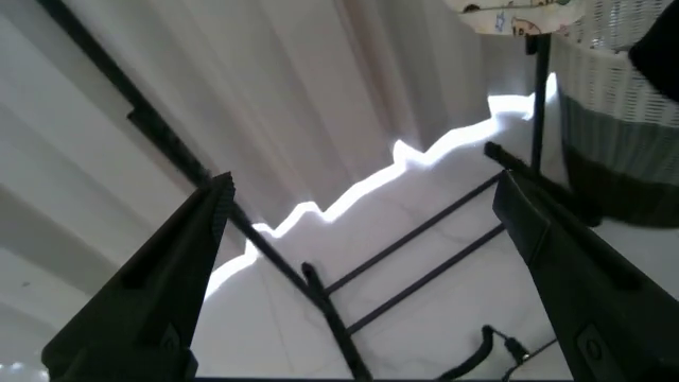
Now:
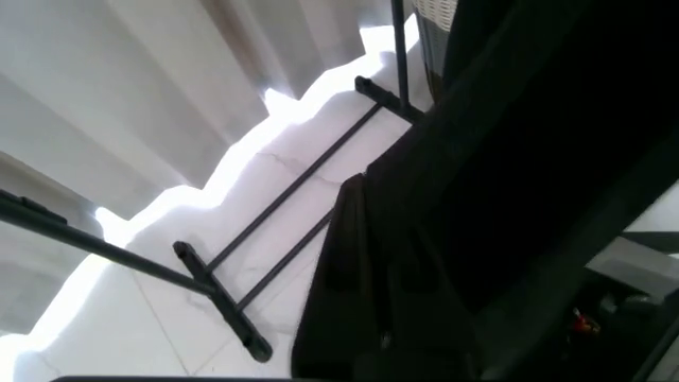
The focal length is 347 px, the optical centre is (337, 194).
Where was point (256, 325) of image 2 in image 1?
[360, 352]
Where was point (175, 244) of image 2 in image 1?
[303, 264]
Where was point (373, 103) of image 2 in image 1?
[502, 168]
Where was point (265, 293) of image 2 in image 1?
[373, 325]
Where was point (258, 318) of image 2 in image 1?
[363, 347]
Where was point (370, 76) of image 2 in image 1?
[498, 142]
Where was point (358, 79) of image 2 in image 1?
[488, 144]
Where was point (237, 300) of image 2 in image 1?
[346, 325]
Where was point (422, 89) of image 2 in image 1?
[555, 161]
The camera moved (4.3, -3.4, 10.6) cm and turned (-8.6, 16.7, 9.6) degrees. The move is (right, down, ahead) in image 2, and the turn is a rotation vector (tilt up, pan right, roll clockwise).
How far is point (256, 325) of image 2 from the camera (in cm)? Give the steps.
Same point in image 1: (360, 352)
Lens distortion: small
Without the rotation = (360, 352) rotated by (8.6, -16.7, -9.6) degrees = (280, 297)
Parallax in y = 297 - 325 = -28 px
Pixels from centre = 297 - 194 = 103 px
Depth = (focal length * move down - pixels from centre * move ahead) / parallax = (347 * (-3.4) - 103 * 10.6) / (-28) = (-1179.8 - 1091.8) / (-28) = -2271.6 / (-28) = 81.1 cm
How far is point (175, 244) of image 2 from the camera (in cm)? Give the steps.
Same point in image 1: (303, 264)
Lens distortion: small
Without the rotation = (303, 264) rotated by (8.6, -16.7, -9.6) degrees = (206, 228)
Parallax in x = 206 - 175 = 31 px
Pixels from centre = 206 - 337 = -131 px
Depth = (focal length * move right - pixels from centre * move ahead) / parallax = (347 * 4.3 - (-131) * 10.6) / 31 = (1492.1 - (-1388.6)) / 31 = 2880.7 / 31 = 92.9 cm
